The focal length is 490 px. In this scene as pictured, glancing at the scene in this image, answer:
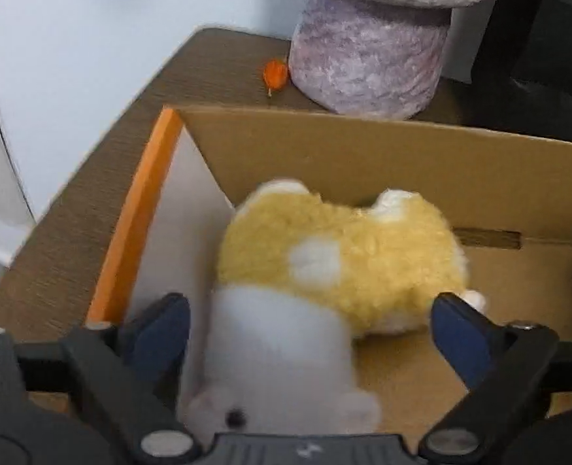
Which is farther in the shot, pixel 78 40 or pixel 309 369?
pixel 78 40

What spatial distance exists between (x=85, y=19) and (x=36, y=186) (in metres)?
0.346

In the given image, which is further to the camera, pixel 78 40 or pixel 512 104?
pixel 78 40

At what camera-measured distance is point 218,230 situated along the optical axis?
221 millimetres

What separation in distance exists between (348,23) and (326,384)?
0.699 ft

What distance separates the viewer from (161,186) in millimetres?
179

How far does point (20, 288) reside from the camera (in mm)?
215

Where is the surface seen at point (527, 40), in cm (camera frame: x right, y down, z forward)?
(13.9, -10.8, 24.0)

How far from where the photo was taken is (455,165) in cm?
22.0

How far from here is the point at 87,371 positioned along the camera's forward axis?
0.268 feet

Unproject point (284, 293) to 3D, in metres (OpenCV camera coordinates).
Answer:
(-0.001, 0.021, 0.169)

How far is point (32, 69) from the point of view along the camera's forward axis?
0.521m

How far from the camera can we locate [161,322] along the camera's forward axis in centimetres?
12.2

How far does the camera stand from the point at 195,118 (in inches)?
7.98

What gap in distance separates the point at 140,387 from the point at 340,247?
0.373 feet

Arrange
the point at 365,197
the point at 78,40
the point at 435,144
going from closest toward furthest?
the point at 435,144 < the point at 365,197 < the point at 78,40

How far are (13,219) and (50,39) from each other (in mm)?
449

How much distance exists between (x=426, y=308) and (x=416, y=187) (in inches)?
2.71

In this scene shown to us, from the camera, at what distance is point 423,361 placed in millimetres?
211

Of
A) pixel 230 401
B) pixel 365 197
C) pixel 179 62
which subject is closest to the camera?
pixel 230 401

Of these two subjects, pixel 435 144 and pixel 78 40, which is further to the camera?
pixel 78 40

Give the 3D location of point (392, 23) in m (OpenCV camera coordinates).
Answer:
(0.062, -0.122, 0.263)

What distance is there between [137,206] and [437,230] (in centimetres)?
11.8
